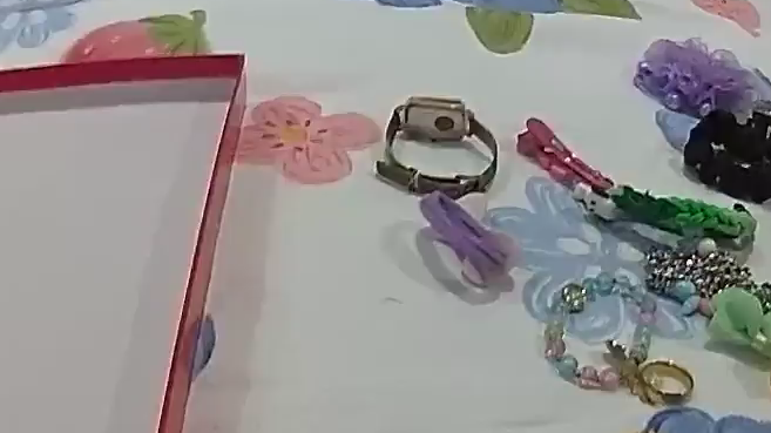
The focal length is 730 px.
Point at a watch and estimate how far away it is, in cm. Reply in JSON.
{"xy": [446, 122], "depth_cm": 36.6}
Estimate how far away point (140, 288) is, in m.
0.292
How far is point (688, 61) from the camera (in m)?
0.410
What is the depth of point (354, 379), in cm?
25.5
